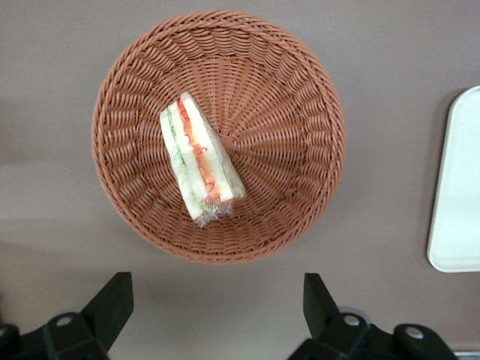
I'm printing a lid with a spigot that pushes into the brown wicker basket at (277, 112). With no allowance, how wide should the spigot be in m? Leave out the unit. 0.273
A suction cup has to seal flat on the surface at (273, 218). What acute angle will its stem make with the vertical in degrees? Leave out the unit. 59
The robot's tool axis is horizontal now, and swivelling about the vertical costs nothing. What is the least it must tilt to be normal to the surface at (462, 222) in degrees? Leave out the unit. 90
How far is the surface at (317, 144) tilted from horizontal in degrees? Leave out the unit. 65
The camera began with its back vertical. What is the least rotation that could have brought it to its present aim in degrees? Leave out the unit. 75
